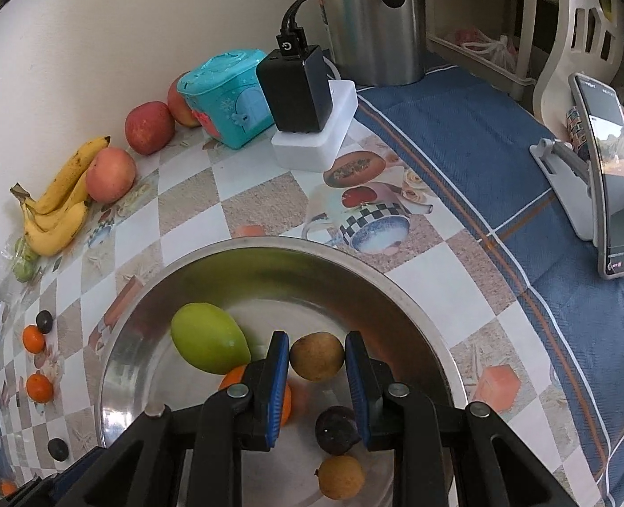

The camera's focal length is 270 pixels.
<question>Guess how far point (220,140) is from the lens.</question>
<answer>~10.3 in.</answer>
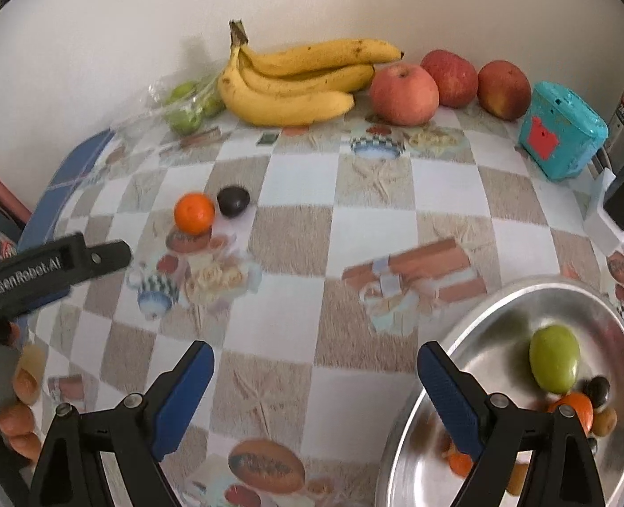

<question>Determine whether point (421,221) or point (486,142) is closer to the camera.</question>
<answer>Point (421,221).</answer>
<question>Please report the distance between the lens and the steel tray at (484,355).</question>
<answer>~5.6 in.</answer>
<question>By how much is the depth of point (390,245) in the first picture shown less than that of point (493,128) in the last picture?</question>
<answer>2.7 in.</answer>
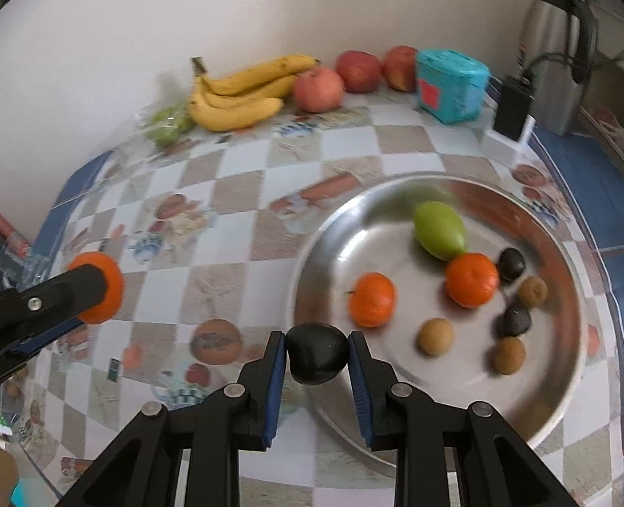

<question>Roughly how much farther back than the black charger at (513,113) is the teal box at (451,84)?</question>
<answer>~1.8 in.</answer>
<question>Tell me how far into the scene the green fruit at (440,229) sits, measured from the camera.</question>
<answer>~7.4 in.</answer>
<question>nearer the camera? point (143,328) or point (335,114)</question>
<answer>Point (143,328).</answer>
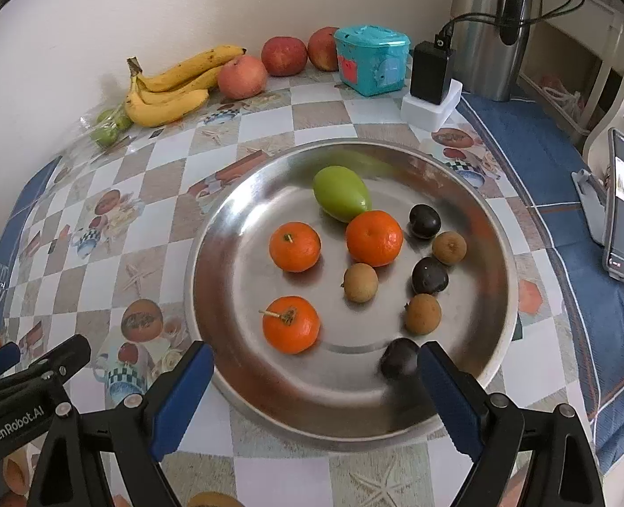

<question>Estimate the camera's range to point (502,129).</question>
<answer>~10.6 in.</answer>
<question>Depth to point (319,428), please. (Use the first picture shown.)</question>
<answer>~4.6 in.</answer>
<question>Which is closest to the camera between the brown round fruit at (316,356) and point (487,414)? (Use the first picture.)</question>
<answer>Point (487,414).</answer>
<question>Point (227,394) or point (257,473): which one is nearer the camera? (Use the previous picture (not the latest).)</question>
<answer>Point (227,394).</answer>
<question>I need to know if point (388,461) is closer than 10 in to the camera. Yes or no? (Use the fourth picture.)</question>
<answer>Yes.</answer>
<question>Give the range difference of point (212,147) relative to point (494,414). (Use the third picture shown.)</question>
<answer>~12.0 in.</answer>
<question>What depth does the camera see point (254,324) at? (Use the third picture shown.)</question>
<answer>~8.4 in.</answer>
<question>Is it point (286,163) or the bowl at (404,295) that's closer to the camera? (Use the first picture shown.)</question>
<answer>The bowl at (404,295).</answer>
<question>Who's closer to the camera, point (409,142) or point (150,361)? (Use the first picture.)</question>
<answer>Point (150,361).</answer>
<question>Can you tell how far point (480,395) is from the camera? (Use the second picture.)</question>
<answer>~2.6 in.</answer>
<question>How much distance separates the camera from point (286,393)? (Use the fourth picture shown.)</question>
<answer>~6.3 in.</answer>
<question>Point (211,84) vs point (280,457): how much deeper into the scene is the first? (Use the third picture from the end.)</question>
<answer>~5.4 in.</answer>
